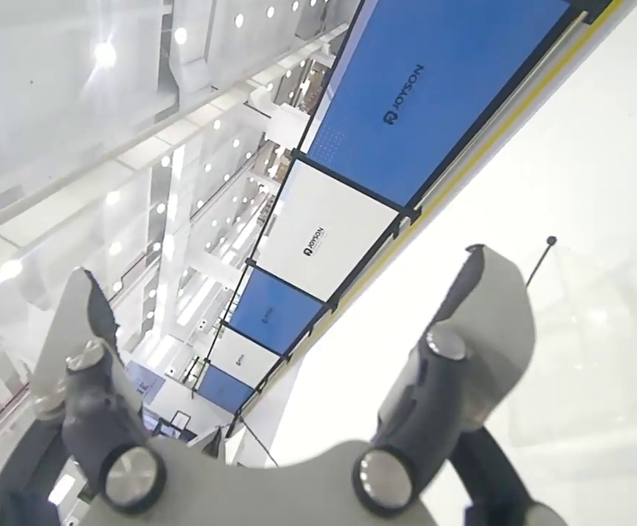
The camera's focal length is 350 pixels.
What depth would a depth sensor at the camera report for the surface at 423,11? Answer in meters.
Roughly 1.86 m.
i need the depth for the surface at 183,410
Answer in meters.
Maybe 4.49 m.
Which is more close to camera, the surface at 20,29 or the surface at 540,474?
The surface at 540,474 sits closer.
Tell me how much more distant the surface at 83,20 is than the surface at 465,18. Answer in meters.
Looks like 0.98 m.
